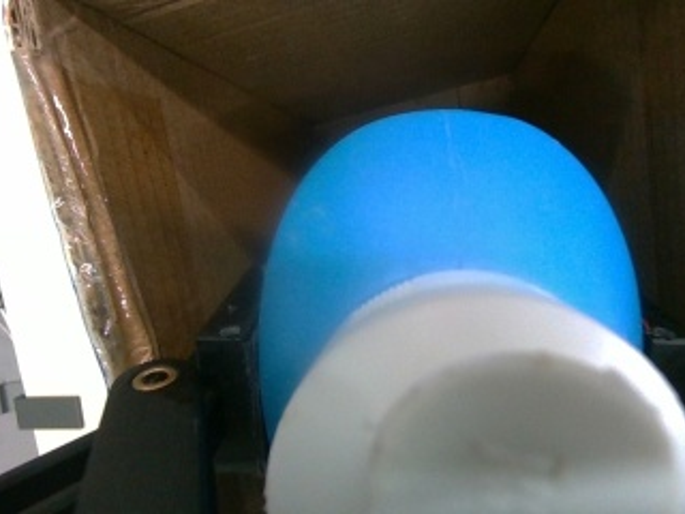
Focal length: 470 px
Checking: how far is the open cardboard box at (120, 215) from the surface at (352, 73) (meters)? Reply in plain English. Around 0.094 m, point to point.
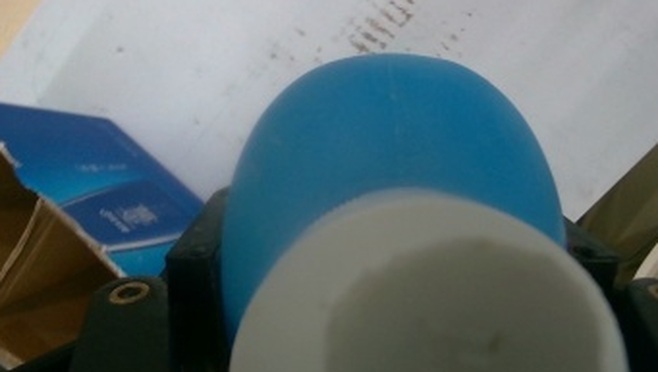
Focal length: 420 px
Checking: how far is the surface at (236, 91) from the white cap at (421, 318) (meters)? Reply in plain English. Around 0.354 m, point to point.
